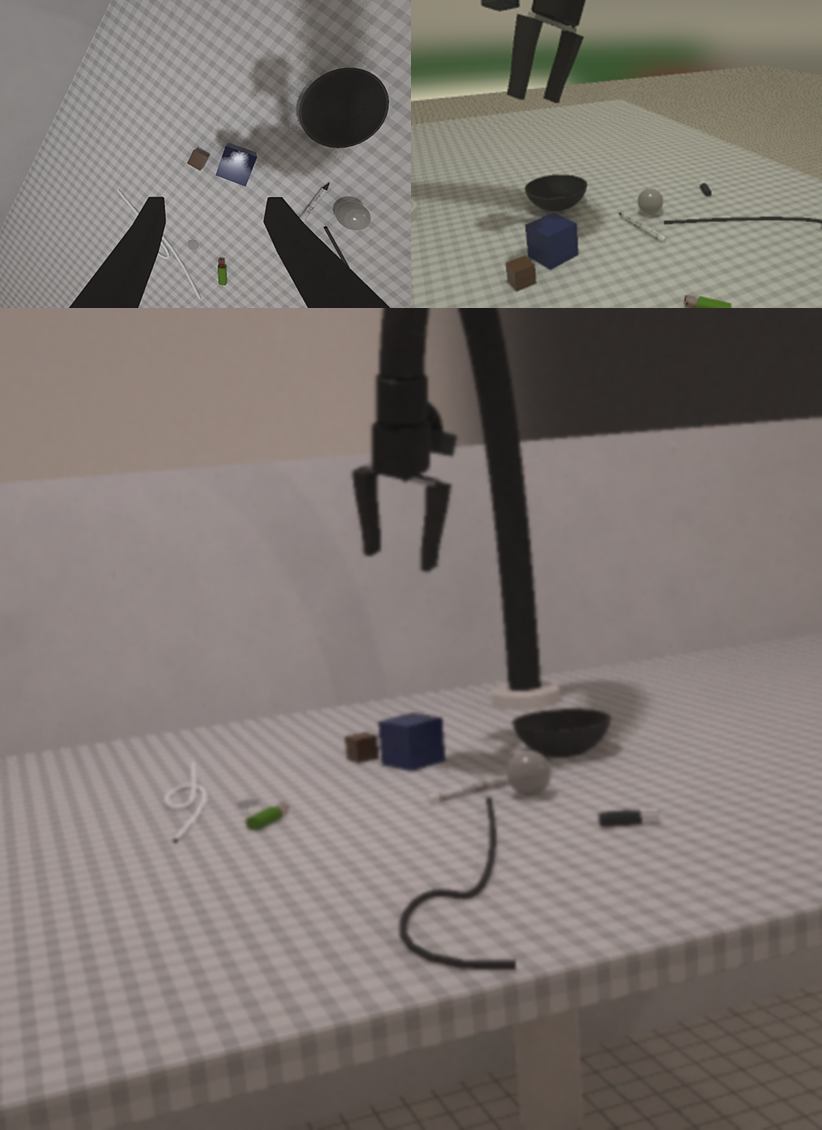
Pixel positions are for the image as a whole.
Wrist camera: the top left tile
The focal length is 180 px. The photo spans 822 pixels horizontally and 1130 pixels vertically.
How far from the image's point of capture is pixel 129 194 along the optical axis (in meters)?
0.390

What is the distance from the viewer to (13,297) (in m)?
0.538

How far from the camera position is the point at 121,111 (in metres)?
0.364

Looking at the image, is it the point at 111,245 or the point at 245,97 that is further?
the point at 111,245

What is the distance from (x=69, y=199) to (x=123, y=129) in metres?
0.230

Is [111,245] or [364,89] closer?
[364,89]

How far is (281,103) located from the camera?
0.297 metres

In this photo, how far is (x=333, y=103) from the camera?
0.276 metres

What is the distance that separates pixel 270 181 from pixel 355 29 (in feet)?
0.840

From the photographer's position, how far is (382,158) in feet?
0.908

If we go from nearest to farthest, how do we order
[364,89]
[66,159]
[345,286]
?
[345,286]
[364,89]
[66,159]

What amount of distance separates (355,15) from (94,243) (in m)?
0.654

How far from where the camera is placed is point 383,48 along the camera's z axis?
256 millimetres

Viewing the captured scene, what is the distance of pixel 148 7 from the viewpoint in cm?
32.1

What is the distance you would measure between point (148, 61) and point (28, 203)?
1.552 feet

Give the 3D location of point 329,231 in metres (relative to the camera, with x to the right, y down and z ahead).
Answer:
(0.212, 0.131, 0.310)

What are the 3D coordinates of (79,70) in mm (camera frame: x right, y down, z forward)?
(-258, -171, 371)
